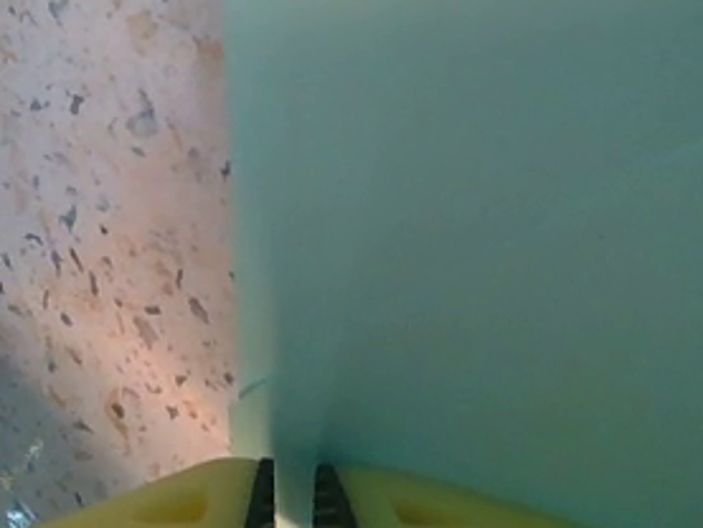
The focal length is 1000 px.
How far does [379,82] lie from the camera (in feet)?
0.241

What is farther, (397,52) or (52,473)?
(52,473)

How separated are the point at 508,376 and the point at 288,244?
22mm

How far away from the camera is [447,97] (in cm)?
7.0

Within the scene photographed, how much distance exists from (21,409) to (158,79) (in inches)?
2.38

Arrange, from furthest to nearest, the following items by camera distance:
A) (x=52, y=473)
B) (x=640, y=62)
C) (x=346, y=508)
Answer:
(x=52, y=473), (x=346, y=508), (x=640, y=62)

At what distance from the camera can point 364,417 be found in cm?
9.0

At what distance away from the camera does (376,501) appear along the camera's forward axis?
0.267ft

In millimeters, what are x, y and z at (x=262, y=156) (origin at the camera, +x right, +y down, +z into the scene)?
(-8, -9, 84)

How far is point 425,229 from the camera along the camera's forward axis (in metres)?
0.077

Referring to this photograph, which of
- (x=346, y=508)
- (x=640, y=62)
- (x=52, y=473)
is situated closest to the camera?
(x=640, y=62)

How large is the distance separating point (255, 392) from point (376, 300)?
21mm

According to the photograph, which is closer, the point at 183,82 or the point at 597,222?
the point at 597,222

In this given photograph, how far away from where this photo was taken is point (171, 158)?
93mm

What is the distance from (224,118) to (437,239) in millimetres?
23

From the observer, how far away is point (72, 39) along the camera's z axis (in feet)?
0.312

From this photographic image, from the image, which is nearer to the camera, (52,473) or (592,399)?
(592,399)

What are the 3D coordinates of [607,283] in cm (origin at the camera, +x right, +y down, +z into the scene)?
(1.7, 0.1, 6.9)

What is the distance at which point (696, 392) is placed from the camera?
68mm

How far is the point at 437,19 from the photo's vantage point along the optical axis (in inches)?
2.68

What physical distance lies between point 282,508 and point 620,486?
1.54 inches

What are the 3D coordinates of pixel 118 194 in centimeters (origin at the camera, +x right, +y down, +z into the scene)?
(-2.4, -0.7, 10.0)
